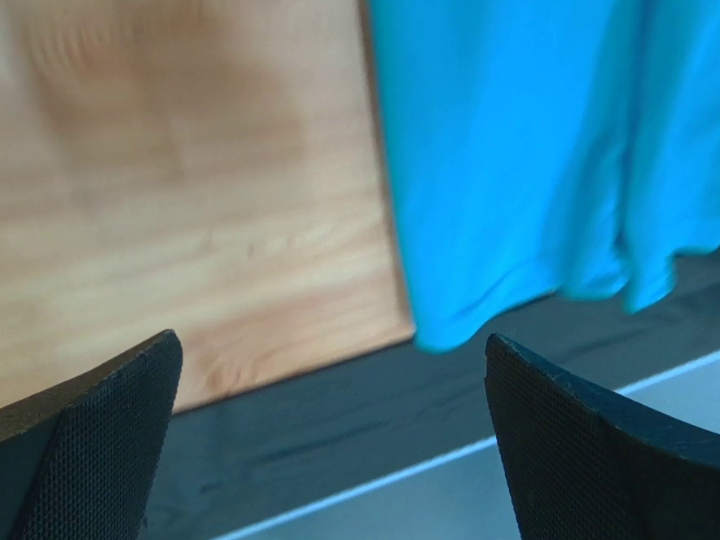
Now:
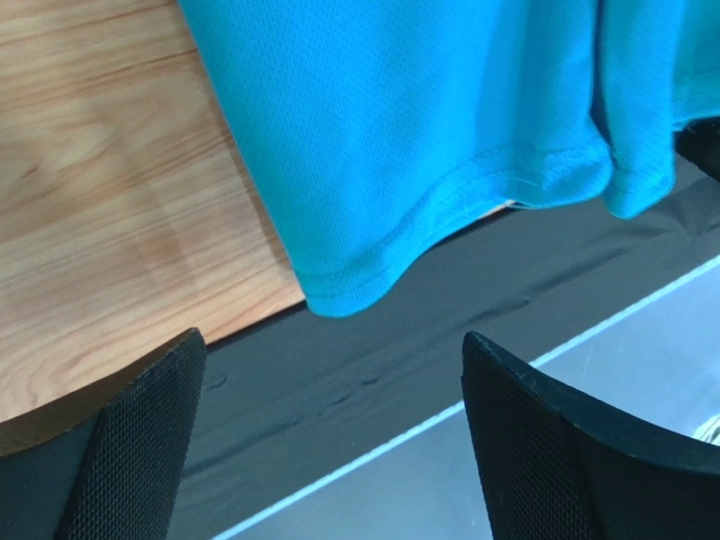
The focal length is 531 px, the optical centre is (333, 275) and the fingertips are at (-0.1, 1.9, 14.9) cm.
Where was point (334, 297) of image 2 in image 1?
[435, 337]
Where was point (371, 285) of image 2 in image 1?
[460, 331]
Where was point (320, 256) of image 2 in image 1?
[431, 311]
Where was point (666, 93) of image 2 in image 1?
[665, 237]
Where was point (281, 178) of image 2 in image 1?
[418, 263]
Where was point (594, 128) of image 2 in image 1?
[617, 251]
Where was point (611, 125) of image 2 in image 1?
[630, 248]
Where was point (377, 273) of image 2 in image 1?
[465, 323]
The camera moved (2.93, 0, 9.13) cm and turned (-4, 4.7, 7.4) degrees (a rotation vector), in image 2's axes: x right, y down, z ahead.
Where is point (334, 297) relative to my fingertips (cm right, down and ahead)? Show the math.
Match in image 1: (435, 337)
Lens distortion: small
Corrected for the turn = (435, 337) rotated by (4, -4.7, -7.4) degrees = (395, 289)
Shift in x = 395 - 334 = 61 px
Pixels from centre = 395 - 333 = 62 px
Depth = (focal length * move right - pixels from centre * move ahead) / shift = (531 * 2.93 - 62 * 9.13) / 61 = (1555.83 - 566.06) / 61 = 989.77 / 61 = 16.2 cm
Right of the camera = (x - centre x) * depth / focal length = (334 - 333) * 16.2 / 531 = 0.0 cm
Down from the camera = (y - centre y) * depth / focal length = (297 - 275) * 16.2 / 531 = 0.7 cm
Offset = (right, down, depth) - fingertips = (0.0, 0.7, 16.2) - (-0.1, 1.9, 14.9) = (0.1, -1.2, 1.3) cm
Would closing now pinch that exact spot? no
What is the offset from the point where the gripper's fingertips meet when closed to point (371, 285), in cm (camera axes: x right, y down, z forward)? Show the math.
Match in image 1: (460, 331)
Lens distortion: small
Corrected for the turn = (460, 331) rotated by (4, -4.7, -7.4) degrees = (418, 280)
Shift in x = 418 - 371 = 47 px
Pixels from centre = 418 - 333 = 85 px
Depth = (focal length * move right - pixels from centre * move ahead) / shift = (531 * 2.93 - 85 * 9.13) / 47 = (1555.83 - 776.05) / 47 = 779.78 / 47 = 16.6 cm
Right of the camera = (x - centre x) * depth / focal length = (371 - 333) * 16.6 / 531 = 1.2 cm
Down from the camera = (y - centre y) * depth / focal length = (285 - 275) * 16.6 / 531 = 0.3 cm
Offset = (right, down, depth) - fingertips = (1.2, 0.3, 16.6) - (-0.1, 1.9, 14.9) = (1.3, -1.6, 1.7) cm
Would closing now pinch that exact spot? no
